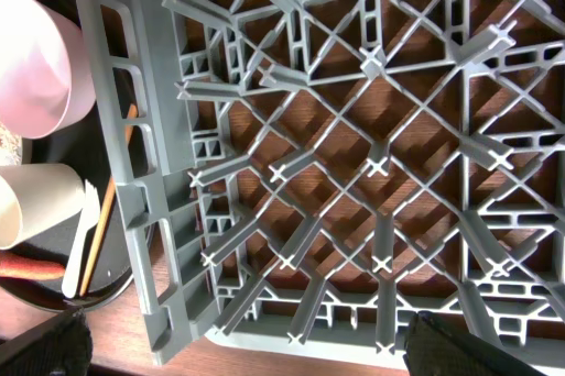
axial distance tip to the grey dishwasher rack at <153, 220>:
15.6 cm
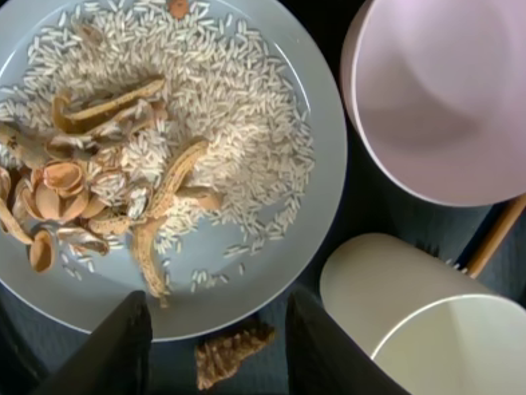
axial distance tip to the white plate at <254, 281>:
11.3 cm
